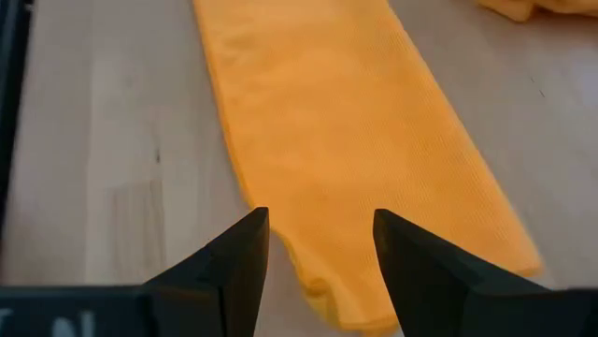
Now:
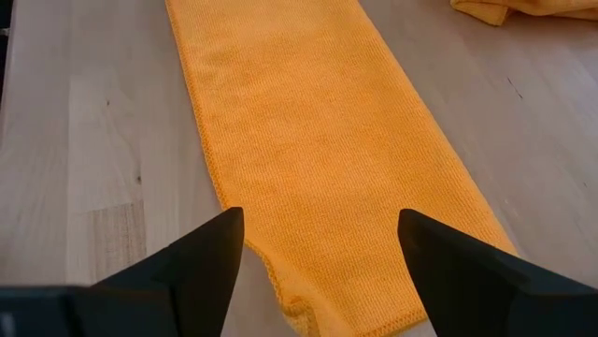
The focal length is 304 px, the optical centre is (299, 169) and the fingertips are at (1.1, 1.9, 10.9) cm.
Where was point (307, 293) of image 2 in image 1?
[325, 275]
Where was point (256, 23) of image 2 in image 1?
[278, 11]
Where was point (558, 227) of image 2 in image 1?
[574, 221]
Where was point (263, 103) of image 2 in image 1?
[284, 89]
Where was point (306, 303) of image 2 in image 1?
[325, 285]
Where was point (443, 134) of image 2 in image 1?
[462, 127]
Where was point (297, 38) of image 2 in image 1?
[319, 28]
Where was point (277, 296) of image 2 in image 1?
[298, 276]
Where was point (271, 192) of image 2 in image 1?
[290, 177]
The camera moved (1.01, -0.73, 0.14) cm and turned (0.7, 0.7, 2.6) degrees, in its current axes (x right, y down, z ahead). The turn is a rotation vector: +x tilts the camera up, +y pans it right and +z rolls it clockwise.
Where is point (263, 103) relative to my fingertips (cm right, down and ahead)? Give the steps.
Match in image 1: (284, 89)
Lens distortion: small
Without the rotation = (284, 89) rotated by (-0.7, -0.7, -2.6) degrees = (277, 94)
Shift in x = 277 - 263 = 14 px
Pixels from centre = 277 - 299 = -22 px
Depth = (focal length × move right - pixels from centre × move ahead) / shift = (304 × 1.01 - (-22) × 0.14) / 14 = (307.04 - (-3.08)) / 14 = 310.12 / 14 = 22.2 cm
Right of the camera = (x - centre x) × depth / focal length = (263 - 299) × 22.2 / 304 = -2.6 cm
Down from the camera = (y - centre y) × depth / focal length = (103 - 169) × 22.2 / 304 = -4.8 cm
Offset = (right, down, depth) - fingertips = (-2.6, -4.8, 22.2) - (1.1, 1.9, 10.9) = (-3.7, -6.7, 11.3) cm
Between the fingers? no
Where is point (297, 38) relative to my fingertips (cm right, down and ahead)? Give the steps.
Match in image 1: (319, 28)
Lens distortion: small
Without the rotation = (319, 28) rotated by (-0.7, -0.7, -2.6) degrees = (309, 32)
Shift in x = 309 - 297 = 12 px
Pixels from centre = 309 - 299 = 10 px
Depth = (focal length × move right - pixels from centre × move ahead) / shift = (304 × 1.01 - 10 × 0.14) / 12 = (307.04 - 1.4) / 12 = 305.64 / 12 = 25.5 cm
Right of the camera = (x - centre x) × depth / focal length = (297 - 299) × 25.5 / 304 = -0.2 cm
Down from the camera = (y - centre y) × depth / focal length = (38 - 169) × 25.5 / 304 = -11.0 cm
Offset = (right, down, depth) - fingertips = (-0.2, -11.0, 25.5) - (1.1, 1.9, 10.9) = (-1.3, -12.9, 14.6) cm
Between the fingers? no
